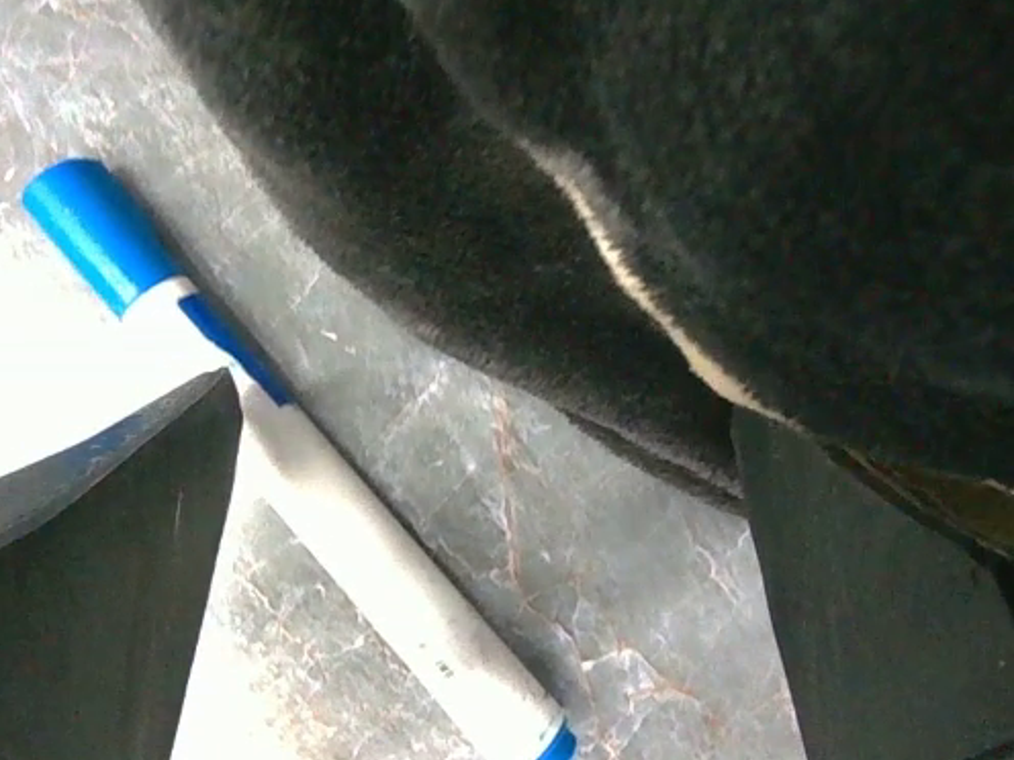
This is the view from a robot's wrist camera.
1. real length of the blue cap at (80, 205)?
Options: 0.9 centimeters | 0.5 centimeters | 1.6 centimeters | 3.0 centimeters
3.0 centimeters
2. i need the depth for the blue cap at (80, 205)
Options: 16.3 centimeters | 8.1 centimeters | 4.0 centimeters | 33.0 centimeters
16.3 centimeters
3. How wide must the gripper open to fit around the blue cap at (80, 205) in cm?
1.6 centimeters
